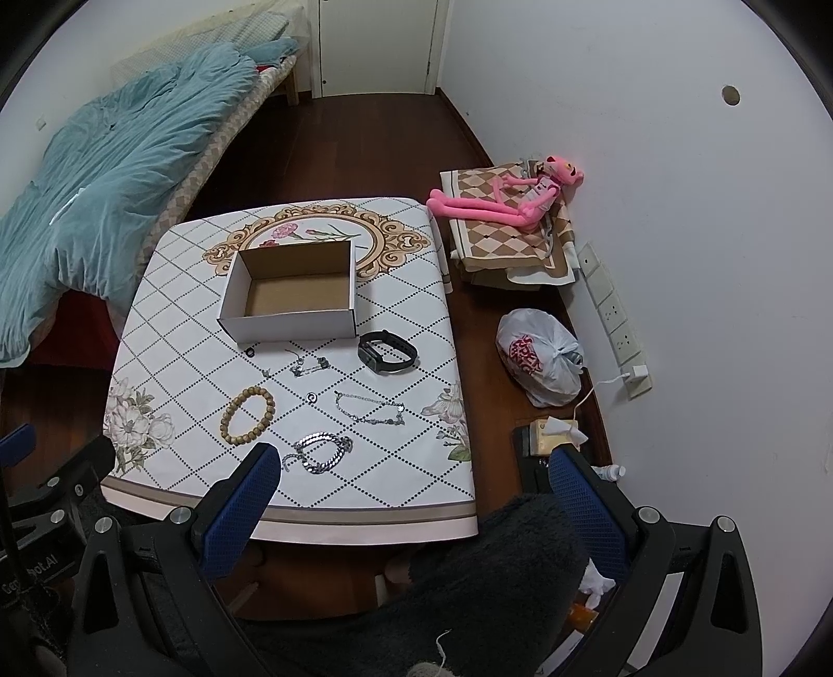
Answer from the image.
Input: If a label said the black watch is shorter than the plastic bag at 545,358, would the label be inaccurate?
Output: no
Input: Would placing the plastic bag at 545,358 require less free space than placing the black watch?
Output: no
Input: If something struck the plastic bag at 545,358 on its left as seen in the photo, would the plastic bag at 545,358 move toward the middle or the edge of the frame?
Output: the edge
